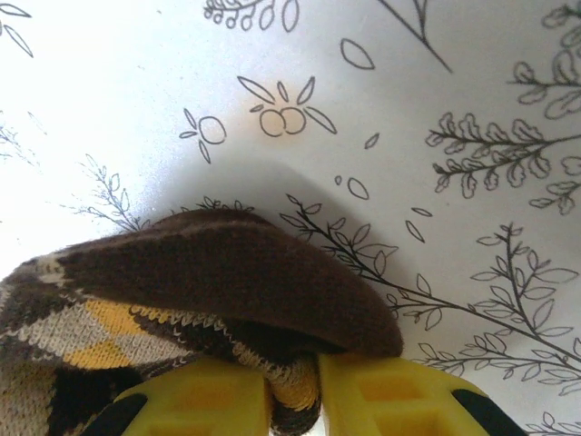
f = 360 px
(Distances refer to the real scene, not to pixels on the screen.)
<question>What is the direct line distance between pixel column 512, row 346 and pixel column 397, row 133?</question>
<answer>Between pixel column 512, row 346 and pixel column 397, row 133, the distance is 5.4 centimeters.</answer>
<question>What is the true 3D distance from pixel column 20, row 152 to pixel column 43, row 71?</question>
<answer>Pixel column 20, row 152 and pixel column 43, row 71 are 2.4 centimeters apart.</answer>
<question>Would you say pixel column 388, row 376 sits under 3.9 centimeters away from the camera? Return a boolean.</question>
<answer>false</answer>
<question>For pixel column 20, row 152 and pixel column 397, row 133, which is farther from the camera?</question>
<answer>Of pixel column 20, row 152 and pixel column 397, row 133, the more remote from the camera is pixel column 20, row 152.</answer>
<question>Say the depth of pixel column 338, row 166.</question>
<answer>Relative to the camera, pixel column 338, row 166 sits at a depth of 6.7 centimeters.</answer>
